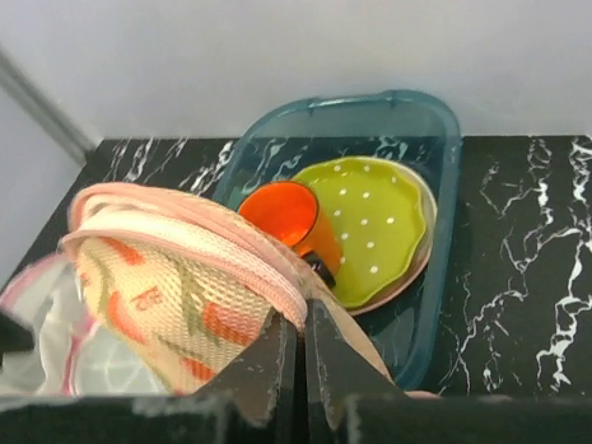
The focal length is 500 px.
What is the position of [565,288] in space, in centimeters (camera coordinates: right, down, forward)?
(24.3, 5.9, 43.8)

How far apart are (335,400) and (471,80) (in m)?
0.52

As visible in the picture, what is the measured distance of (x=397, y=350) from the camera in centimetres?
45.7

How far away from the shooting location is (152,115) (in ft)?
2.48

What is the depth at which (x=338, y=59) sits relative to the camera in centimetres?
56.1

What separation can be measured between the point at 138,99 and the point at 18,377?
0.41m

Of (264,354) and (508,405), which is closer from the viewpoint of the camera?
(508,405)

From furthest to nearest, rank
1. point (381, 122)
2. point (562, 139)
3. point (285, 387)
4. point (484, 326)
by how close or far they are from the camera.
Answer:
point (381, 122)
point (562, 139)
point (484, 326)
point (285, 387)

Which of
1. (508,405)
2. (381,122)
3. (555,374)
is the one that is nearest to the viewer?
(508,405)

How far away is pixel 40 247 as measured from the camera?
746mm

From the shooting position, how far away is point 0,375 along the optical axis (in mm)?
518

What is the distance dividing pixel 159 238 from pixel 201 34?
507 millimetres

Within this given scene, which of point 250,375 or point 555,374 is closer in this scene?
point 250,375

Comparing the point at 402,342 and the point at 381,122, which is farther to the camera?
the point at 381,122

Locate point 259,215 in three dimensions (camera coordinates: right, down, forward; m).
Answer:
(-0.035, -0.006, 0.485)

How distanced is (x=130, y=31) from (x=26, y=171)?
328mm

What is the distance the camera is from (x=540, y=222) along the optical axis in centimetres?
48.7

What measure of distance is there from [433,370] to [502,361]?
5.9 cm

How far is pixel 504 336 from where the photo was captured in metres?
0.43

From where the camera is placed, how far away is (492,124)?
562 mm

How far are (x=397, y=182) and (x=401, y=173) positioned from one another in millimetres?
11

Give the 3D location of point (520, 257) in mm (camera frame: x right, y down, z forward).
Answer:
(215, 34, 472)

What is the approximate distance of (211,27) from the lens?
580mm
